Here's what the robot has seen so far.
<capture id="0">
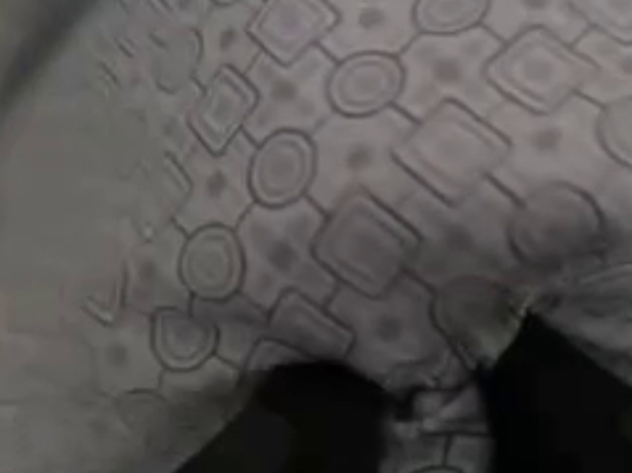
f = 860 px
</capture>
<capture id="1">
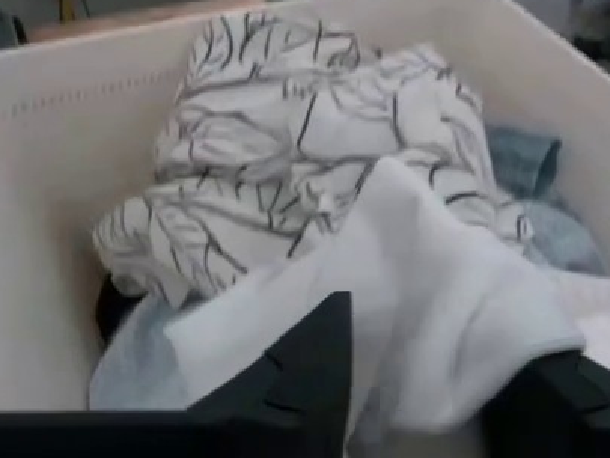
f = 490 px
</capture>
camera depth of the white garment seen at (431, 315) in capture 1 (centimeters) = 9
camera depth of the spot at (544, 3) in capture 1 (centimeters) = 229
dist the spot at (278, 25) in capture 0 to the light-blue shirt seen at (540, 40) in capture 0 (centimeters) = 3
